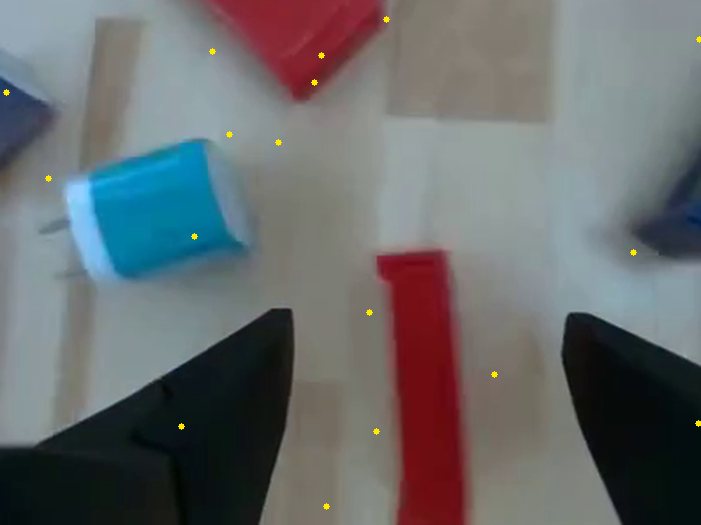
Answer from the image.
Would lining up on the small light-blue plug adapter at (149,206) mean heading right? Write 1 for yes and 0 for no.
0
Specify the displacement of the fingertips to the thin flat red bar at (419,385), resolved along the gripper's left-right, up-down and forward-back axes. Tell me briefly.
It's 2 mm to the left, 14 mm down and 4 mm forward.
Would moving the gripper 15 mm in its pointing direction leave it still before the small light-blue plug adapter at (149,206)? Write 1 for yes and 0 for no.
1
